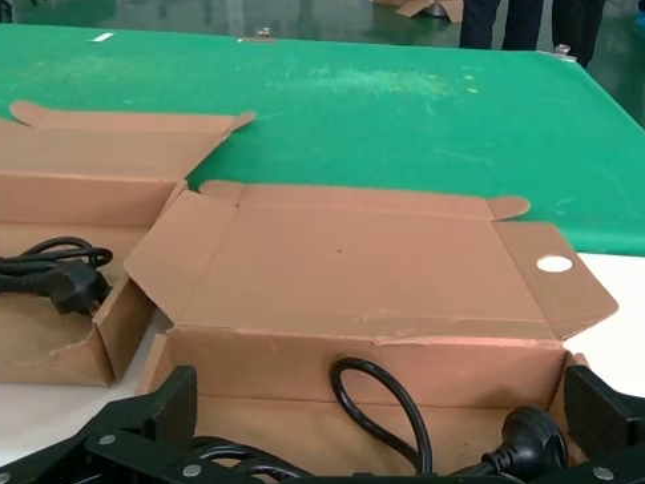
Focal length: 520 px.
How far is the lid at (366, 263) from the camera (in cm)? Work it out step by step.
True size: about 31.7 cm
Edges: (134, 251), (593, 276)
Apparent size = sqrt((593 - 134)^2 + (276 - 251)^2) = 460 px
Distance from the camera = focal length * true size / apparent size = 520 * 31.7 / 460 = 35.8 cm
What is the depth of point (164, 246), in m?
0.364
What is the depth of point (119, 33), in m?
0.989
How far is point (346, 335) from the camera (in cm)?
31.0
